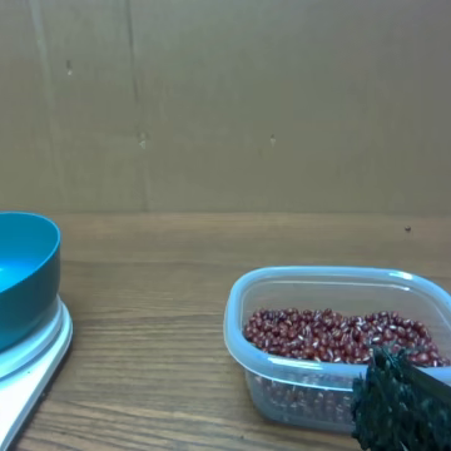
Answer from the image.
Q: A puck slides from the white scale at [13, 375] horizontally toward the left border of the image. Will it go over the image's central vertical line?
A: No
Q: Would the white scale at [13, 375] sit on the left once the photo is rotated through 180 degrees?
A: No
